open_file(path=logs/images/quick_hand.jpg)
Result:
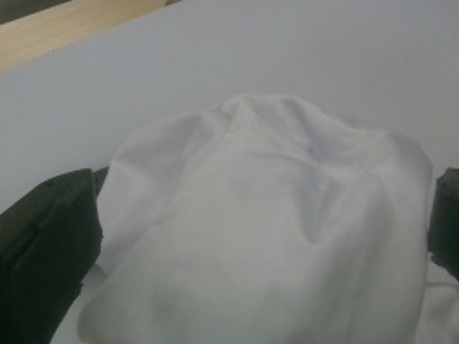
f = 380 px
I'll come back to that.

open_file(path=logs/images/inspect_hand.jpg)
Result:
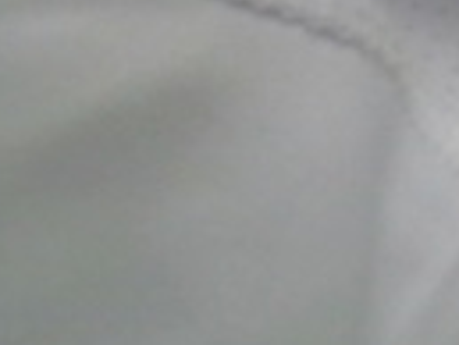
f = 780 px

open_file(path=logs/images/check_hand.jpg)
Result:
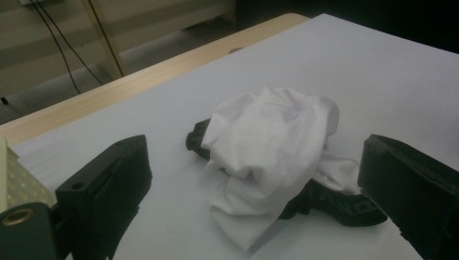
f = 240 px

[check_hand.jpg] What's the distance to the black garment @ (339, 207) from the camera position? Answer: About 0.208 meters from the camera.
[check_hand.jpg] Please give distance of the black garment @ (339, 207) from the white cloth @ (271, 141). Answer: Close to 0.095 meters.
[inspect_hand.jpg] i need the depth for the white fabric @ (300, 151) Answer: About 0.067 meters.
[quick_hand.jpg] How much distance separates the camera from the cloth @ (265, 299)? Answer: 0.089 meters.
